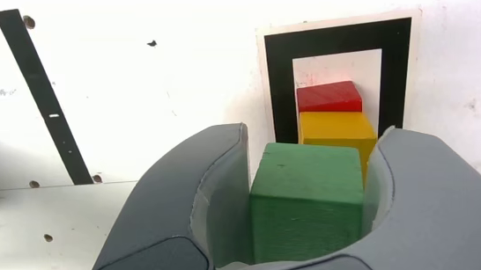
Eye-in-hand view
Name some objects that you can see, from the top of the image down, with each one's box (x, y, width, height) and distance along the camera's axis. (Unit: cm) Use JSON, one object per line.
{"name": "red block", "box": [296, 81, 66, 32], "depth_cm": 22.6}
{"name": "yellow block", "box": [300, 112, 77, 72], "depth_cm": 19.4}

